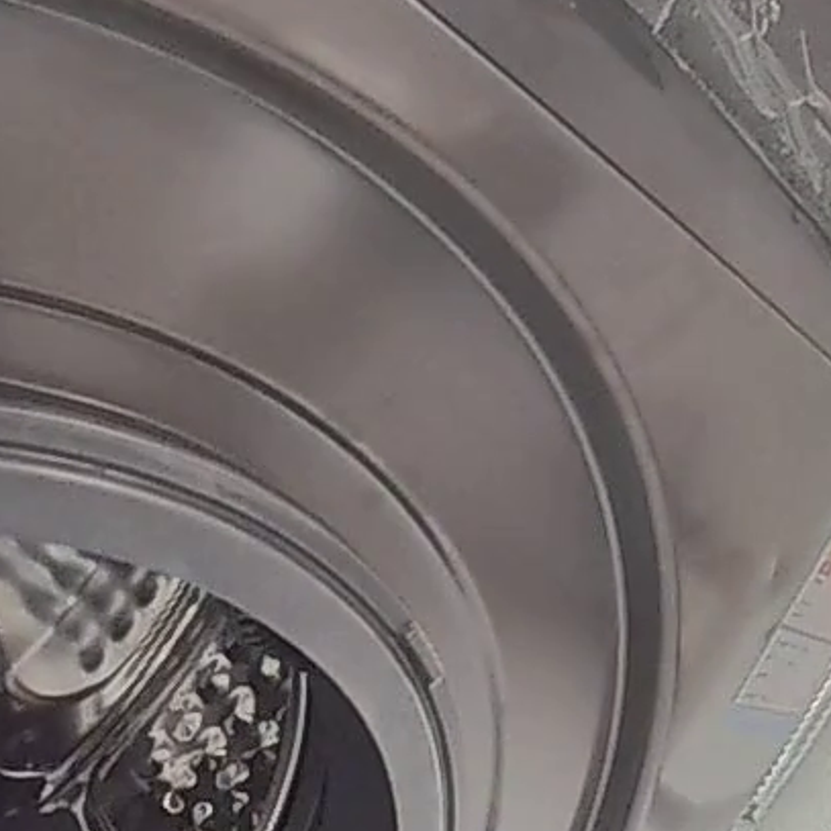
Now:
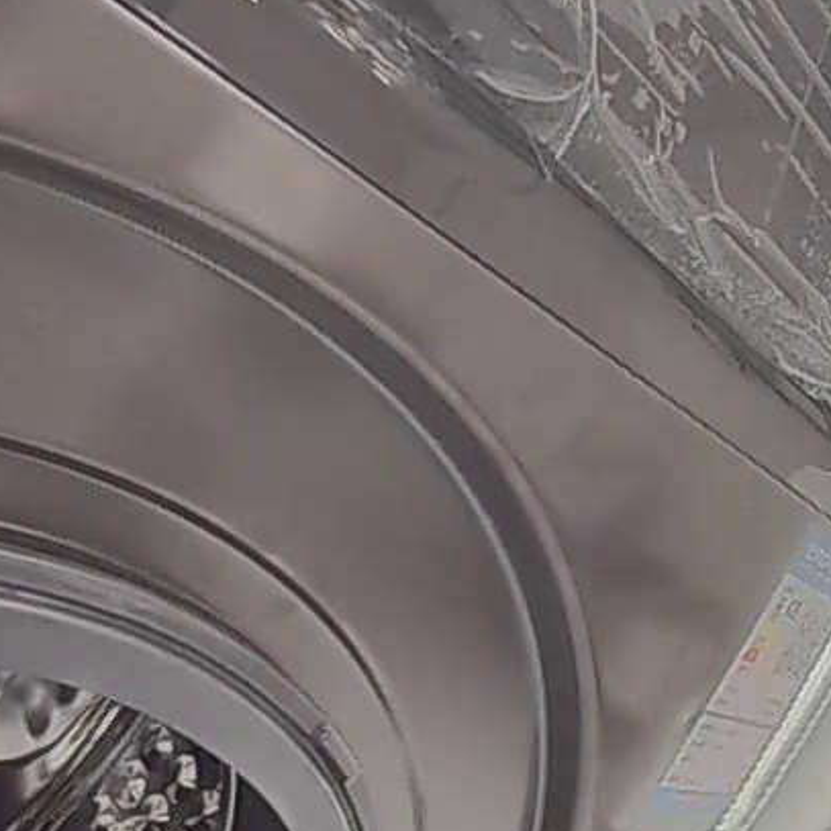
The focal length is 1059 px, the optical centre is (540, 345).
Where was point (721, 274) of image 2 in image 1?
[811, 163]
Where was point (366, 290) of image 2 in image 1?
[466, 161]
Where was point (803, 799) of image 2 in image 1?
out of view
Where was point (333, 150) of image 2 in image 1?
[437, 11]
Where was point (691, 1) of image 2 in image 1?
out of view
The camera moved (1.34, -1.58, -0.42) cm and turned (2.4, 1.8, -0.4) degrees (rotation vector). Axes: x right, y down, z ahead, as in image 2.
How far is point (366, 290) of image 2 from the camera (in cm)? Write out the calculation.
In image 1: (466, 161)
Lens distortion: small
Corrected for the turn = (466, 161) rotated by (-2.4, -1.8, 0.4) degrees = (434, 205)
Shift in y = 205 - 290 = -85 px
Pixels from centre = 205 - 345 = -140 px
Depth = (focal length * move down - pixels from centre * move ahead) / shift = (1059 * (-1.58) - (-140) * (-0.42)) / (-85) = (-1673.22 - 58.8) / (-85) = -1732.02 / (-85) = 20.4 cm
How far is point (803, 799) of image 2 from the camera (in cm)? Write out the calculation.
In image 1: out of view, so can't triangulate
Depth ≈ 200.0 cm
